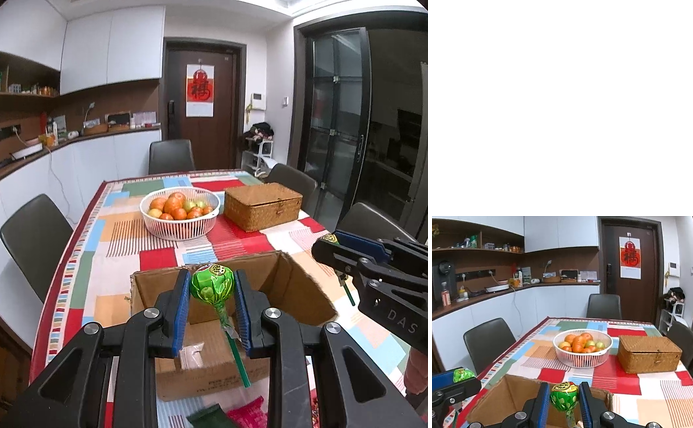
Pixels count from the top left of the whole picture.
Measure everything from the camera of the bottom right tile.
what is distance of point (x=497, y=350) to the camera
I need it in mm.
Around 932 millimetres.
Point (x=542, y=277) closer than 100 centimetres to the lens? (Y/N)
N.
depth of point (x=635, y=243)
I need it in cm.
Approximately 199.2 centimetres.
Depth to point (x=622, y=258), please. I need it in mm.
The camera is 2127 millimetres from point (x=622, y=258).
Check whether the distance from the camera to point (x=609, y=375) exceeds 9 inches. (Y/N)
Y.
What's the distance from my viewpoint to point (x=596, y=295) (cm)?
Depth: 175.6 centimetres.
